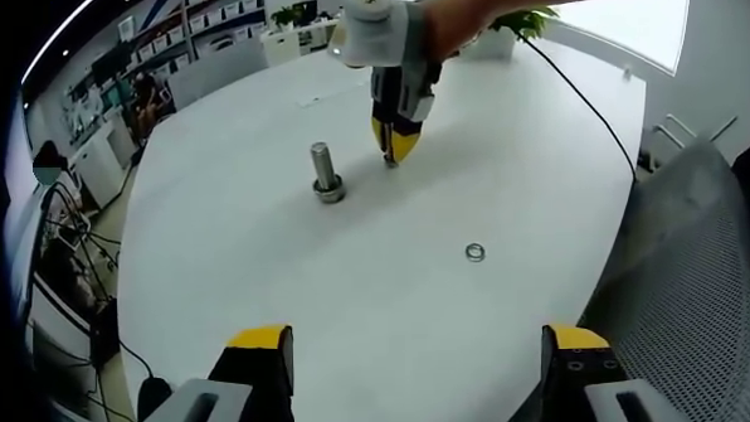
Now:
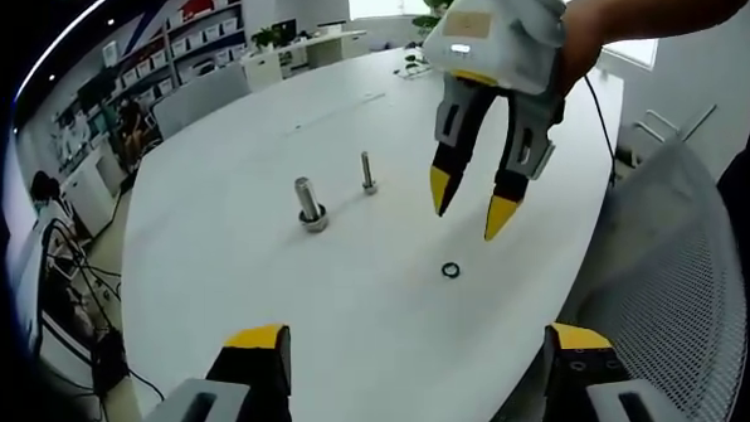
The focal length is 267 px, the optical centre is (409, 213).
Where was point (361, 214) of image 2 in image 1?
[382, 188]
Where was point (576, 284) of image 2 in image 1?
[602, 277]
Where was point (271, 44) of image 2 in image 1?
[291, 23]
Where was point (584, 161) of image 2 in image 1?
[610, 154]
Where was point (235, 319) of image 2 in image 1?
[237, 292]
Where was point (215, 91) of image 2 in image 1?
[232, 65]
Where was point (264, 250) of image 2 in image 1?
[274, 220]
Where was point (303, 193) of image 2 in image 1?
[320, 159]
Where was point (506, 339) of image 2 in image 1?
[531, 330]
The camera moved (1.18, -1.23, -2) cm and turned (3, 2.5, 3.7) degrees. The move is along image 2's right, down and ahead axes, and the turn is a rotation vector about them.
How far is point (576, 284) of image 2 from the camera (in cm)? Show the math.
In image 1: (602, 277)
Lens distortion: too large to triangulate
Depth by eye ≈ 24.6 cm
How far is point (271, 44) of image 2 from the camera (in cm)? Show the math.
In image 1: (291, 23)
Lens distortion: too large to triangulate
Depth by eye ≈ 226.1 cm
